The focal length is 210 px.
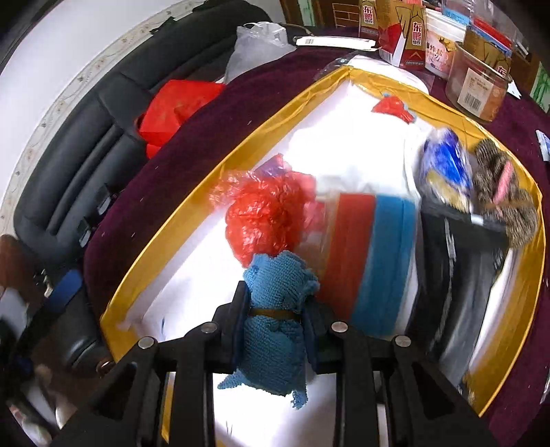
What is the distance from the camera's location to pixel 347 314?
9.8 centimetres

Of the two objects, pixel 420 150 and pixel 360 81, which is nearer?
pixel 420 150

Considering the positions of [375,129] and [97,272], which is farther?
[97,272]

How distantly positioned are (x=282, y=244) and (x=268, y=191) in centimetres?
3.1

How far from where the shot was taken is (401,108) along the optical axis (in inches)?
4.71

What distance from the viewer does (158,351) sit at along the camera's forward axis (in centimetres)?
6.1

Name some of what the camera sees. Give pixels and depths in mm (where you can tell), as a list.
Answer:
- blue packet [443, 165]: 101 mm
- round clear tub [478, 83]
- rolled blue knit cloth [275, 344]: 82 mm
- crumpled red plastic bag [268, 213]: 115 mm

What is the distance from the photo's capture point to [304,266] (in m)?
0.103

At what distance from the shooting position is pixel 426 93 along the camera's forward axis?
16.7 cm

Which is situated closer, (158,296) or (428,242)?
(428,242)

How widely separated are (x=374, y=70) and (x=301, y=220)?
24.5 centimetres

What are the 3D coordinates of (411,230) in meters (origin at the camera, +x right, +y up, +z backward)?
(0.077, 0.000, -0.100)

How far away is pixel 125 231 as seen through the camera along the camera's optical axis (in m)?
0.184

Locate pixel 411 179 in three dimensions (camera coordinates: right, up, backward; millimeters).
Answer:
(87, 32, -110)

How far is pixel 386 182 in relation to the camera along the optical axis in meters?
0.114

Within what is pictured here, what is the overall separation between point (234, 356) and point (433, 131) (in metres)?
0.188

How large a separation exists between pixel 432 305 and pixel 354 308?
46 millimetres

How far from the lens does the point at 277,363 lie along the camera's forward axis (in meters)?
0.079
